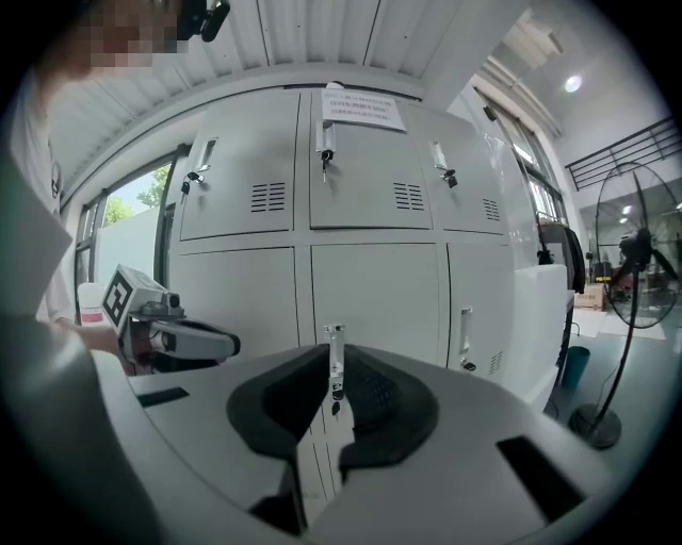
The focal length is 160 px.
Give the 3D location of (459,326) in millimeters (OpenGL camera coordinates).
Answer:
(276, -133, -312)

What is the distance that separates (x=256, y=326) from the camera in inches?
10.67

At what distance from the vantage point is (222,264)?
0.269m

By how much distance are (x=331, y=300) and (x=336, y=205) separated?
176 mm

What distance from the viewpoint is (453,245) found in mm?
321

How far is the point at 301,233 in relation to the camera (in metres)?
0.289

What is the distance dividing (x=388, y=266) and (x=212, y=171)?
0.440 m

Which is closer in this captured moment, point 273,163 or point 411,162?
point 273,163

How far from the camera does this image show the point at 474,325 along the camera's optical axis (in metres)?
0.318

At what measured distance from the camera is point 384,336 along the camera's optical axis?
29.3cm

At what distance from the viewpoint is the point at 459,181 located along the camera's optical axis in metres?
0.338

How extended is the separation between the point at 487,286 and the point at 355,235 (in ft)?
1.209

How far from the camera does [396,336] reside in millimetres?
296

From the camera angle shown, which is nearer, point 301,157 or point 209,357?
point 209,357

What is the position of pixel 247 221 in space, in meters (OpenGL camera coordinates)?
(-0.179, 0.091, -0.279)

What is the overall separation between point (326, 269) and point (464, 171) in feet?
1.516

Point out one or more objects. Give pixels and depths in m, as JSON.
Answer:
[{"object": "key", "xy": [337, 408], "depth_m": 0.272}]
